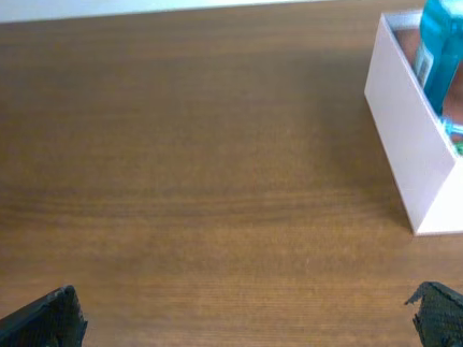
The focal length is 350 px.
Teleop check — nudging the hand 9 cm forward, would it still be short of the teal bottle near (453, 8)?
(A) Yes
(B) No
A
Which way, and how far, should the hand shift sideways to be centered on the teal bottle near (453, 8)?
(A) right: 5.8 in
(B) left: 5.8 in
A
